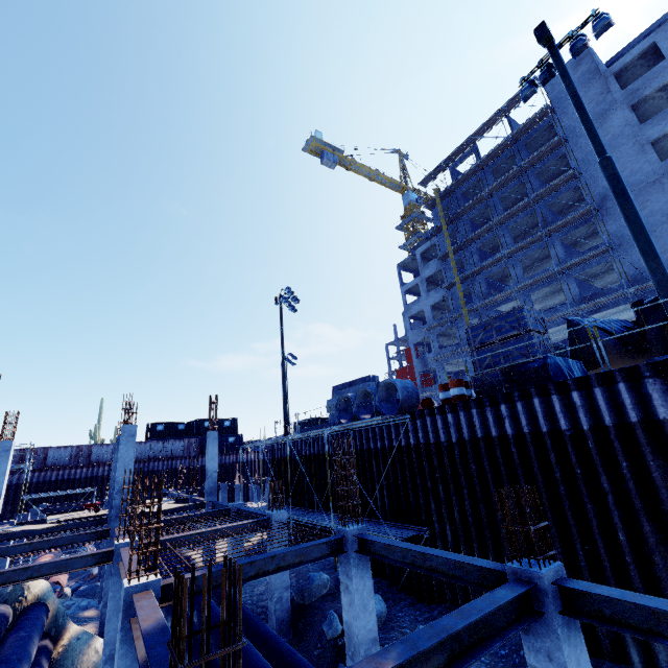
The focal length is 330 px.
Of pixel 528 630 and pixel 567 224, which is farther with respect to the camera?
pixel 567 224

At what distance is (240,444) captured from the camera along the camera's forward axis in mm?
48812

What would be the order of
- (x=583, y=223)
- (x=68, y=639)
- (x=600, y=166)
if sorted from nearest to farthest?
(x=600, y=166) → (x=68, y=639) → (x=583, y=223)

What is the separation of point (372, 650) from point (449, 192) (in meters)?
45.0

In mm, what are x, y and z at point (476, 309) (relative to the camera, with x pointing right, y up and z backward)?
(16009, 2756, -37531)

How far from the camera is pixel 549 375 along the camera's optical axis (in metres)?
10.2

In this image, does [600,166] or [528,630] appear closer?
[528,630]

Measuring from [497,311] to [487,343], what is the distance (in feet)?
95.5

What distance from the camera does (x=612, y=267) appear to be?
3056 cm

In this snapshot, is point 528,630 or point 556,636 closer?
point 556,636

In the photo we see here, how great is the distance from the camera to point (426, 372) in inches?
1809

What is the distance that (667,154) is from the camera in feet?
94.9

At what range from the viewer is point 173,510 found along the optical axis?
64.0 feet

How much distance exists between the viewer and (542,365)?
10422mm

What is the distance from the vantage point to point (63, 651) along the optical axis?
11.9 m

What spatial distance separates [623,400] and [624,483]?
6.24 feet

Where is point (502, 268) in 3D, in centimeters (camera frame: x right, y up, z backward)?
(1831, 709, -3628)

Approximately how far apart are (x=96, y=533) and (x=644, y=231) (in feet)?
69.8

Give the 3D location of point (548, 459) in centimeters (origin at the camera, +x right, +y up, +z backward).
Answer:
(583, -342, -908)

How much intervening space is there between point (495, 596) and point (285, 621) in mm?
10304

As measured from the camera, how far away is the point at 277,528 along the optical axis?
447 inches

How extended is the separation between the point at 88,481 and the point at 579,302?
5260cm

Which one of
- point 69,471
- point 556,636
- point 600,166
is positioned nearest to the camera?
point 556,636
